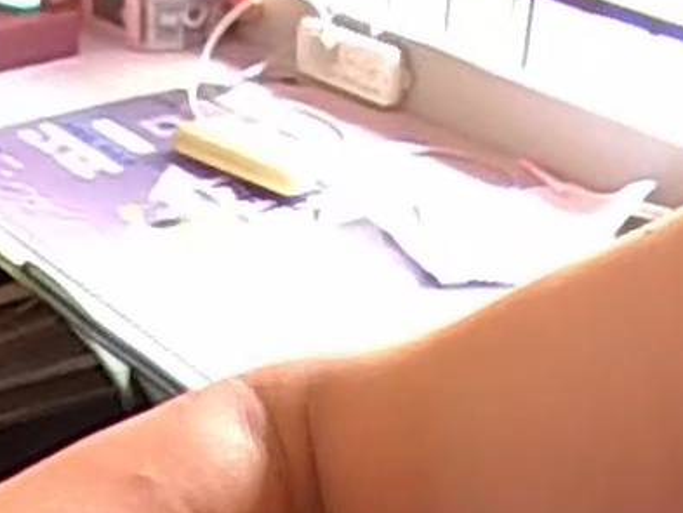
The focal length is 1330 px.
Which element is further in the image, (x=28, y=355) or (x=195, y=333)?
(x=28, y=355)

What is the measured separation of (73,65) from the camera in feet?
5.940

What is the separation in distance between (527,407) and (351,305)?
3.776ft

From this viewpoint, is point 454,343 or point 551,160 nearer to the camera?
point 454,343

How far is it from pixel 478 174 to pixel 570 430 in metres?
1.261

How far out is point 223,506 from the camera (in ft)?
1.082

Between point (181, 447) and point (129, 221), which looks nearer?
point (181, 447)

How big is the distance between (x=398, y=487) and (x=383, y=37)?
144.7cm

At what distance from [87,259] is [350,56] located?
1.761 ft

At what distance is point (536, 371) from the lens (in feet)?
1.021

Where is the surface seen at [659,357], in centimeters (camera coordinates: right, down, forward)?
(7.0, 2.2, 29.2)

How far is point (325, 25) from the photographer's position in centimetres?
177.5

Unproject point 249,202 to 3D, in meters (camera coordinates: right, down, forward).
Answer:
(-0.098, -0.057, 1.424)

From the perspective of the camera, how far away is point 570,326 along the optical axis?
30.4 centimetres

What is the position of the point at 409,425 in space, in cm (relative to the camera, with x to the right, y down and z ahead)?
(1.7, 4.2, 33.5)

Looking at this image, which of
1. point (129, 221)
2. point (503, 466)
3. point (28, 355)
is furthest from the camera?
point (28, 355)

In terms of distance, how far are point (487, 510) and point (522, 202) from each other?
1.192 metres

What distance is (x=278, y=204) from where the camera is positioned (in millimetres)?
1432

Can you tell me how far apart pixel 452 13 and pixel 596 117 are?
0.771ft

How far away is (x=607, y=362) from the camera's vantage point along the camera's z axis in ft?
0.978

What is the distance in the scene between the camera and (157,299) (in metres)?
1.389

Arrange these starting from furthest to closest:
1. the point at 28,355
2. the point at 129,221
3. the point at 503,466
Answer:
the point at 28,355 → the point at 129,221 → the point at 503,466

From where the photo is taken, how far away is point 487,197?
1511 millimetres
